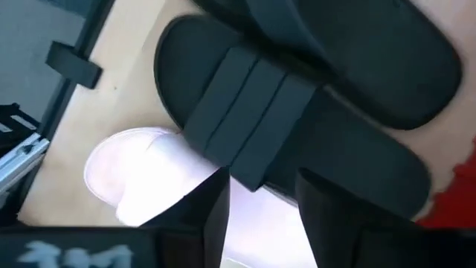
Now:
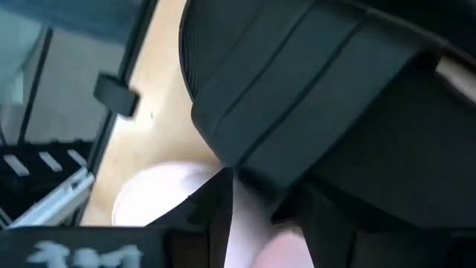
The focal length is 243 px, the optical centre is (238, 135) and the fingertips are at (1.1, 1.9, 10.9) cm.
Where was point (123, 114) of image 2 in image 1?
[84, 84]
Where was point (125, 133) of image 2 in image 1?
[86, 102]
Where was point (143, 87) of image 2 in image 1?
[105, 62]
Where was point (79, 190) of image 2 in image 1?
[33, 155]
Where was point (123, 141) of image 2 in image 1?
[84, 109]
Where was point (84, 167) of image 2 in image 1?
[35, 132]
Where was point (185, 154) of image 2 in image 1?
[148, 121]
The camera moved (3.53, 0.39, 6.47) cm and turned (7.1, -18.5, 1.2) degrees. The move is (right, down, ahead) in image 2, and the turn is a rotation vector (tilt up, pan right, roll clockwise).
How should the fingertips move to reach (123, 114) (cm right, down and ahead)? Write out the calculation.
In image 1: (84, 84)
Lens distortion: small
Without the rotation = (84, 84) rotated by (-7.1, 18.5, -1.2) degrees = (179, 122)
Disparity in x = 179 − 123 = 56 px
Pixels from centre = 179 − 238 = -59 px
Depth = (focal length × move right − pixels from centre × move ahead) / disparity = (243 × 3.53 − (-59) × 6.47) / 56 = (857.79 − (-381.73)) / 56 = 1239.52 / 56 = 22.1 cm
Right of the camera = (x − centre x) × depth / focal length = (123 − 238) × 22.1 / 243 = -10.5 cm
Down from the camera = (y − centre y) × depth / focal length = (114 − 135) × 22.1 / 243 = -1.9 cm
Offset = (right, down, depth) − fingertips = (-10.5, -1.9, 22.1) − (1.1, 1.9, 10.9) = (-11.6, -3.8, 11.2) cm
Would the fingertips close on that exact spot? no
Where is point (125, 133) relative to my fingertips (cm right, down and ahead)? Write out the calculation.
In image 1: (86, 102)
Lens distortion: small
Without the rotation = (86, 102) rotated by (-7.1, 18.5, -1.2) degrees = (180, 137)
Disparity in x = 180 − 125 = 55 px
Pixels from centre = 180 − 238 = -58 px
Depth = (focal length × move right − pixels from centre × move ahead) / disparity = (243 × 3.53 − (-58) × 6.47) / 55 = (857.79 − (-375.26)) / 55 = 1233.05 / 55 = 22.4 cm
Right of the camera ≈ -10.6 cm
Down from the camera ≈ -0.2 cm
Offset = (right, down, depth) − fingertips = (-10.6, -0.2, 22.4) − (1.1, 1.9, 10.9) = (-11.7, -2.1, 11.5) cm
Would the fingertips close on that exact spot? no
